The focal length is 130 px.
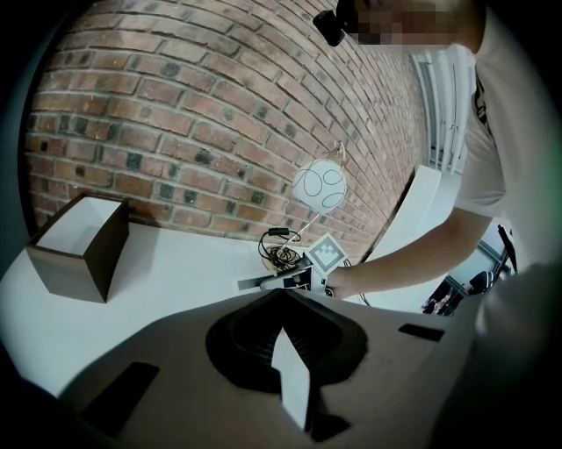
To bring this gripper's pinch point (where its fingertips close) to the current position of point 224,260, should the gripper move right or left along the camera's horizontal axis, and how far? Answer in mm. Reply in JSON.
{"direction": "left", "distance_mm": 166}

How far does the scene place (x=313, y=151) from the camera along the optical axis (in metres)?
0.433

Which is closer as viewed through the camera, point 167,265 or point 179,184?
point 167,265

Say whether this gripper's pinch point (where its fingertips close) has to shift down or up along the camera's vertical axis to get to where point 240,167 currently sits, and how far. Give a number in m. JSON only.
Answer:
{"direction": "up", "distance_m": 0.211}

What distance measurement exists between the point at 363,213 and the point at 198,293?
0.998m

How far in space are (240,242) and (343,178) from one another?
14.94 inches

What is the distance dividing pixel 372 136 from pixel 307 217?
0.554 metres

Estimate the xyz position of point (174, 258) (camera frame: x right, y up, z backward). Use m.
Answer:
(-0.253, -0.082, -0.256)

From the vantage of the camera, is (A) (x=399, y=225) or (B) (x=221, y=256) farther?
(A) (x=399, y=225)

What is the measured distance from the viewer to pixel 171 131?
0.220 m

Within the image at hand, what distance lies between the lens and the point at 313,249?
249mm

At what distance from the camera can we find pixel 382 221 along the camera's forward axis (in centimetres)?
119.4

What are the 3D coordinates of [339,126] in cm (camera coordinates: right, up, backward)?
(22.3, 37.6, -42.3)

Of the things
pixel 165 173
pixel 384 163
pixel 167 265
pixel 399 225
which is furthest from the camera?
pixel 399 225

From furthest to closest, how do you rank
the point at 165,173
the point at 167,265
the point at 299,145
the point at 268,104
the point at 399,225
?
1. the point at 399,225
2. the point at 299,145
3. the point at 268,104
4. the point at 165,173
5. the point at 167,265

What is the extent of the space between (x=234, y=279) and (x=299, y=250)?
1.219ft

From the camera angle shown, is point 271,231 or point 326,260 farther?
point 271,231

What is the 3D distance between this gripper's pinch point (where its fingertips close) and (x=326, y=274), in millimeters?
147

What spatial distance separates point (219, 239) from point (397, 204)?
1.780 m

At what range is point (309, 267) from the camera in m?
0.240

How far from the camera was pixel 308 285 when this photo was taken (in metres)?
0.246

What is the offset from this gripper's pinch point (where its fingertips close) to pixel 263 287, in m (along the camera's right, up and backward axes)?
(-0.046, -0.081, -0.151)

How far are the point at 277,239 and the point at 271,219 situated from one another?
10.5 centimetres

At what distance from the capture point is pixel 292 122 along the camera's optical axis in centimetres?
34.6

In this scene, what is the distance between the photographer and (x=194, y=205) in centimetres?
33.5

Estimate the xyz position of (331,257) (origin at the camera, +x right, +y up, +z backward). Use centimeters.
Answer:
(9.4, -6.5, -23.9)

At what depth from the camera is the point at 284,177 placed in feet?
1.422
